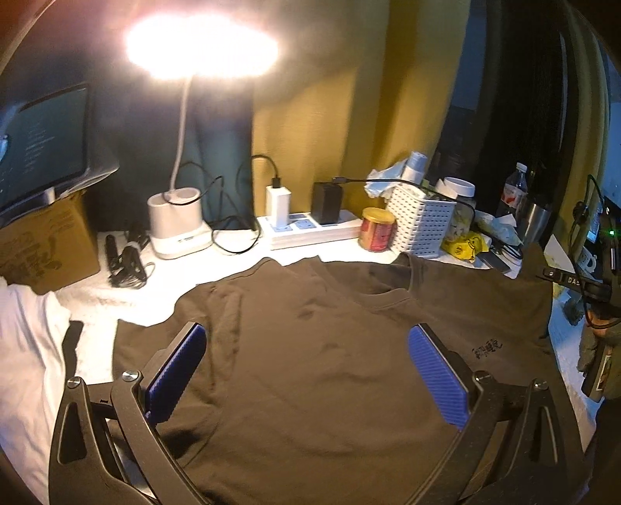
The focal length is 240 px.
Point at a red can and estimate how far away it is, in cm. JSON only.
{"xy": [375, 229], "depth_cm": 38.4}
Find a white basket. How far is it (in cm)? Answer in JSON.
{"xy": [420, 221], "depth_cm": 35.1}
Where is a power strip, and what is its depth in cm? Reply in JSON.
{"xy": [310, 229], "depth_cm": 39.0}
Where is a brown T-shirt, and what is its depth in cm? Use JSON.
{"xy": [310, 349], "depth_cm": 22.8}
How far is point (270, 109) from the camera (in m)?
0.303
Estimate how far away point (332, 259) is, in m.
0.374
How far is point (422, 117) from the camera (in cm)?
31.7
